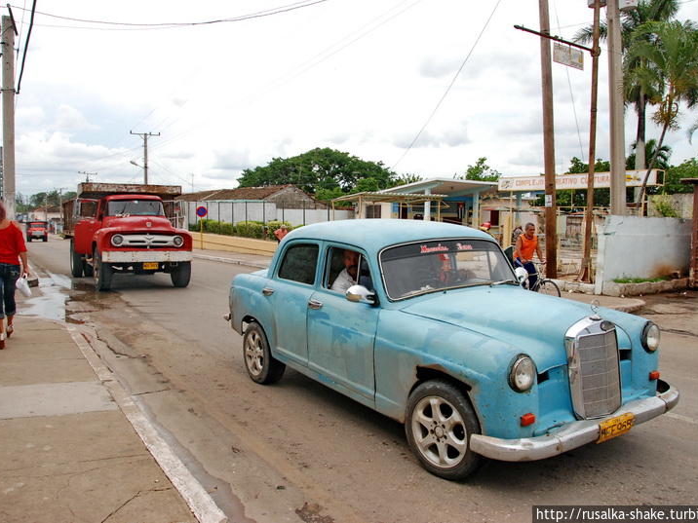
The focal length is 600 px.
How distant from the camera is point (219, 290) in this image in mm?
14622

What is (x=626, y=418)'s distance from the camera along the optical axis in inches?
155

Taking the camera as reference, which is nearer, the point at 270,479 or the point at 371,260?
the point at 270,479

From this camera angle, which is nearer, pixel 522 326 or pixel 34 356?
pixel 522 326

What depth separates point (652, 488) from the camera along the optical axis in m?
3.88

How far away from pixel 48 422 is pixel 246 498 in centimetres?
209

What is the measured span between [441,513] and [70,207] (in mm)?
18856

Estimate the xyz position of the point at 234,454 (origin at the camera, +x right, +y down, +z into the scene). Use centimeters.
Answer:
(-87, 147, 454)

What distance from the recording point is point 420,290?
4753 mm

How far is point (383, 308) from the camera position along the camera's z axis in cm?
459

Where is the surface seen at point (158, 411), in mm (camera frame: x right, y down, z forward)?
(-1781, 1403, 5573)

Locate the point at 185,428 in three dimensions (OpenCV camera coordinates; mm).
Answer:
(-1402, 1431, 5119)

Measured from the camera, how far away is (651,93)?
16096 mm

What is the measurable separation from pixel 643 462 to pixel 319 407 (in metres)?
2.74

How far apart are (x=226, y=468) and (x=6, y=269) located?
4.78 meters

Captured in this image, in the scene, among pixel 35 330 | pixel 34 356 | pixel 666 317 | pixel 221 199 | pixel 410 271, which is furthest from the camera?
pixel 221 199

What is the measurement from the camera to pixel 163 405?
575 cm

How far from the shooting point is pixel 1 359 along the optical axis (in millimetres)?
6764

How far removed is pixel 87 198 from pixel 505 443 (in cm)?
1535

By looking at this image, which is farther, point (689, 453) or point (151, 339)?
point (151, 339)

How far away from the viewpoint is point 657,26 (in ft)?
54.7

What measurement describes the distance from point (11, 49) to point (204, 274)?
801cm

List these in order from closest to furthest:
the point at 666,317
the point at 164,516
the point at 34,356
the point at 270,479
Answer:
the point at 164,516, the point at 270,479, the point at 34,356, the point at 666,317
